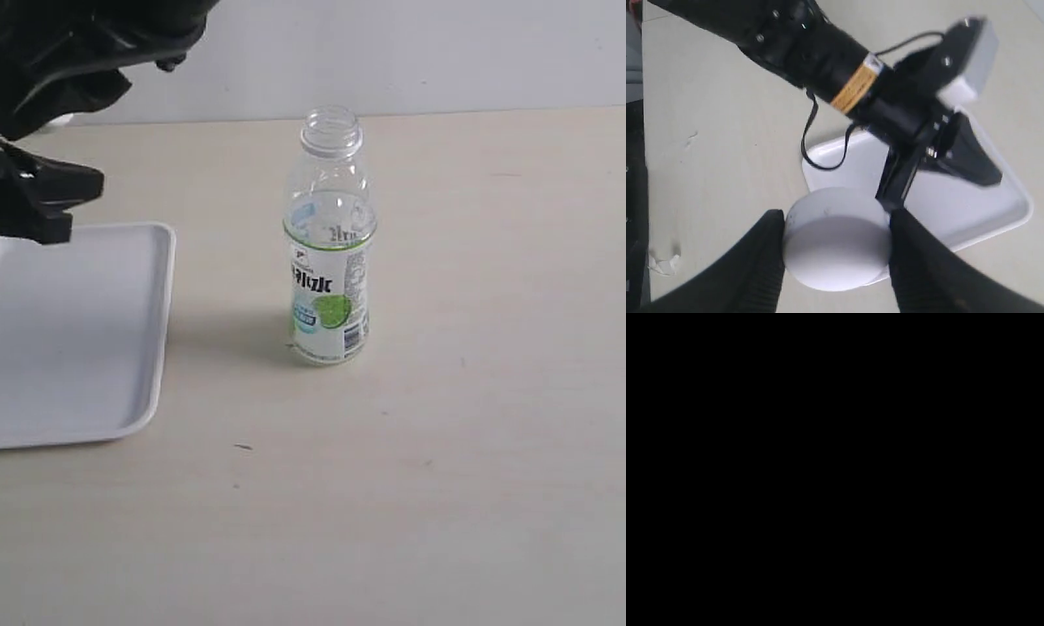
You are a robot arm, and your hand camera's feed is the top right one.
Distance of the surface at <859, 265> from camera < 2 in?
Nope
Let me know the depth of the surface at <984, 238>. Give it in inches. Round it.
Around 15 in.
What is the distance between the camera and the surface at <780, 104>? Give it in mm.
Depth: 511 mm.
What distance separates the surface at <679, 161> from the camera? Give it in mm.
476 mm from the camera.
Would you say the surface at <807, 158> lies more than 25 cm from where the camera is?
Yep
